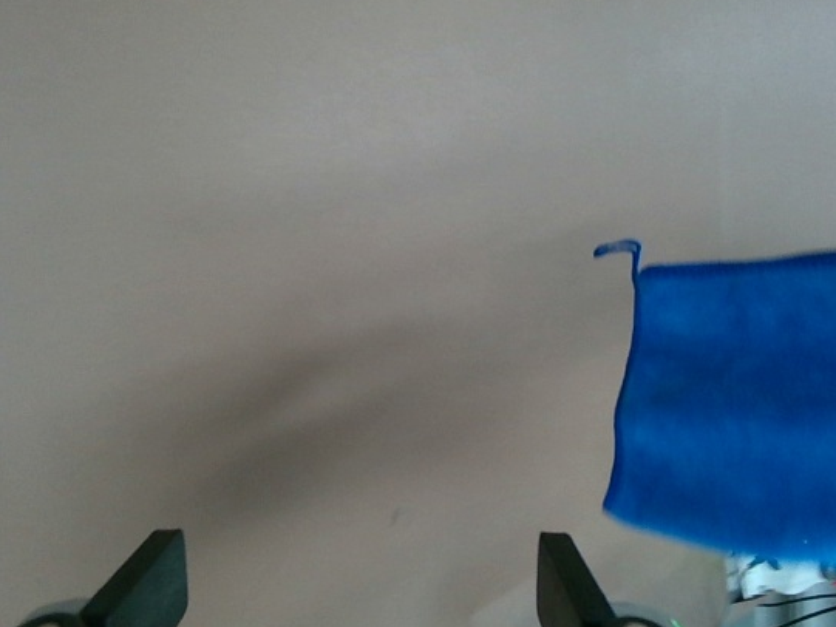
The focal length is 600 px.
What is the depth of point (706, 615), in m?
0.996
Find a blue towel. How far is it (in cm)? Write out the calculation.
Pixel: (753, 416)
Edges: (741, 263), (741, 552)
Apparent size = 552 - 263 = 289 px
Physical size ≈ 14.0 cm
Distance = focal length · physical size / apparent size = 600 · 14.0 / 289 = 29.1 cm
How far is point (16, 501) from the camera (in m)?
0.463
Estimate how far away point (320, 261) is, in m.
0.551
